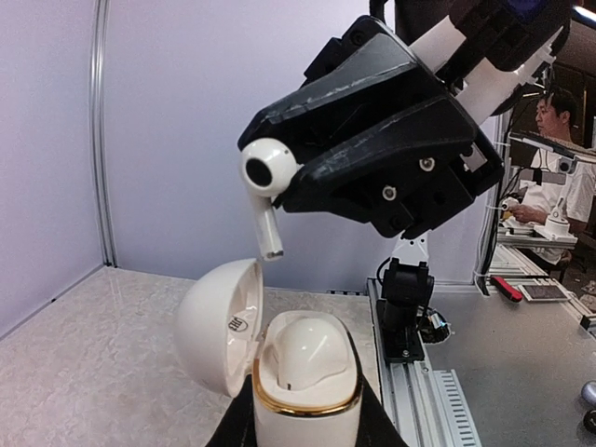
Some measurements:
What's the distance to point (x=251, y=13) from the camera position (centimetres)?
64.9
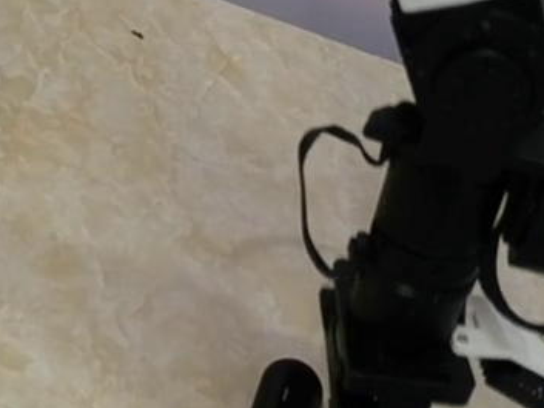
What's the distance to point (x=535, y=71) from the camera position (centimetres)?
28.2
